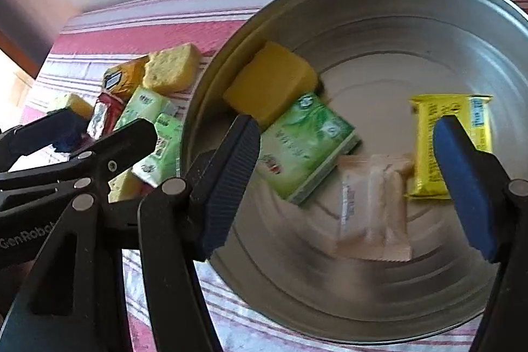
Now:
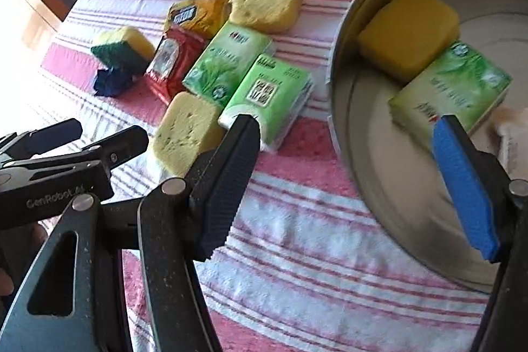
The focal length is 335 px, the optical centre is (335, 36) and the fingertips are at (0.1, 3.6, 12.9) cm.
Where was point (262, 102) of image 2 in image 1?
[158, 155]
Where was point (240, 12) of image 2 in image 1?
[149, 75]
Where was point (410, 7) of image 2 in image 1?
[267, 62]
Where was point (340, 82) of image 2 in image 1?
[210, 136]
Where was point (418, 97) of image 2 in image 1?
[265, 149]
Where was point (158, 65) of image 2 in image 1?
[94, 125]
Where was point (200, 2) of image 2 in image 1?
[125, 67]
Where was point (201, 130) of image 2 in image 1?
[120, 179]
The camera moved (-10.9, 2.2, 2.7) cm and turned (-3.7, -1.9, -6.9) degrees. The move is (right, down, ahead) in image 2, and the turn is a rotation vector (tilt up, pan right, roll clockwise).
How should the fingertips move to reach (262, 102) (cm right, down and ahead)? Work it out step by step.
In image 1: (158, 155)
Lens distortion: too large to triangulate
Estimated depth ≈ 24.4 cm
Right of the camera ≈ -5.5 cm
Down from the camera ≈ 4.9 cm
Offset = (right, down, depth) − fingertips = (-5.5, 4.9, 24.4) − (0.1, 3.6, 12.9) = (-5.6, 1.3, 11.5) cm
Between the fingers? no
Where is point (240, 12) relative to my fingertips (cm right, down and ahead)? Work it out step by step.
In image 1: (149, 75)
Lens distortion: too large to triangulate
Estimated depth ≈ 31.4 cm
Right of the camera ≈ -9.2 cm
Down from the camera ≈ -2.4 cm
Offset = (right, down, depth) − fingertips = (-9.2, -2.4, 31.4) − (0.1, 3.6, 12.9) = (-9.3, -6.0, 18.5) cm
Between the fingers? no
